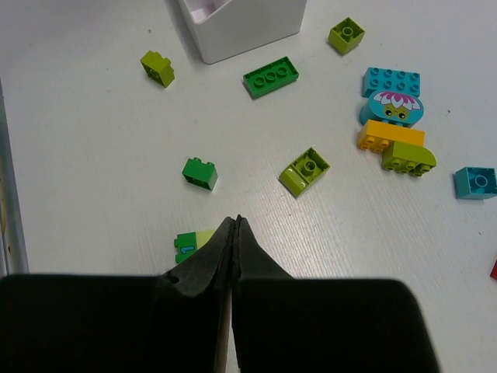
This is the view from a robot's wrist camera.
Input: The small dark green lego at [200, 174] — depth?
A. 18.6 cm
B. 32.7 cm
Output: B
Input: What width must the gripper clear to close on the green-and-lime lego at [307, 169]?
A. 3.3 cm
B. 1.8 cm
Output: A
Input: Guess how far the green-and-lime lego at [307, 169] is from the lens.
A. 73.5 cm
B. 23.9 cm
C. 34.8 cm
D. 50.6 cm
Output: C
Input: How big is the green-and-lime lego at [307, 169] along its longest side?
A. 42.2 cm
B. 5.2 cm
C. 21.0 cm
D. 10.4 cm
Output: B
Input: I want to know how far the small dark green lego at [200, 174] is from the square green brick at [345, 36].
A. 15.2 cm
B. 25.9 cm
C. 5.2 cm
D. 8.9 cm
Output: B
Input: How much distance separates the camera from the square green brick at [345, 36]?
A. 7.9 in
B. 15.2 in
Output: B
